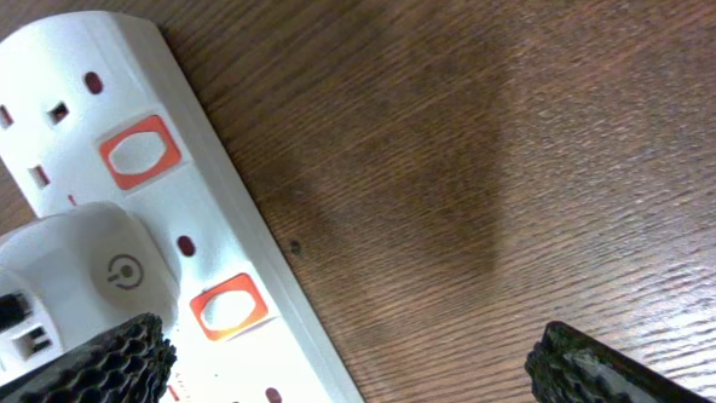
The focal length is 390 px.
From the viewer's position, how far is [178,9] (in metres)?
0.129

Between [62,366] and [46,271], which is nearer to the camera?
[62,366]

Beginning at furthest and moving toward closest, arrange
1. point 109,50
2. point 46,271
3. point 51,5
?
point 51,5
point 109,50
point 46,271

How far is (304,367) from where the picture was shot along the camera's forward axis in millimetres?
126

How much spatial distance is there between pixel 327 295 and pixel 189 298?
4.5 cm

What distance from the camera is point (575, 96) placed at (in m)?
0.104

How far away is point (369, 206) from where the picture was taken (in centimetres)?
12.7

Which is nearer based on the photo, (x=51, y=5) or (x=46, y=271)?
(x=46, y=271)

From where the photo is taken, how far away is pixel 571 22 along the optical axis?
10.1 centimetres

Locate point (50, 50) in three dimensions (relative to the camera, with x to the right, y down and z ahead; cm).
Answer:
(-9.5, -4.7, 11.8)

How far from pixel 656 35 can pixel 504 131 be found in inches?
1.65

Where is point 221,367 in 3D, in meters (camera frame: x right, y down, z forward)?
(-0.045, 0.055, 0.129)

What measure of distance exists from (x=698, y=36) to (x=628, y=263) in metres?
0.060

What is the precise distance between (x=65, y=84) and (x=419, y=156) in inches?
4.41

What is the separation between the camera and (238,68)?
12.7cm

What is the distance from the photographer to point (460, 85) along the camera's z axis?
4.38 inches

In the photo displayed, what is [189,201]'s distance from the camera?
0.119 metres

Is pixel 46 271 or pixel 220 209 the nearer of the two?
pixel 46 271

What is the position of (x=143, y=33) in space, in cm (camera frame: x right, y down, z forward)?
(-6.8, -5.3, 12.2)

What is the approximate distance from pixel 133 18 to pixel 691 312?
18.6cm

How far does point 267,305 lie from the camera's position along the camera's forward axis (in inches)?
4.86

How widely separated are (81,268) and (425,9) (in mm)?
113

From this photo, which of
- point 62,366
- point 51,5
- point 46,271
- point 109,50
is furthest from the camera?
point 51,5
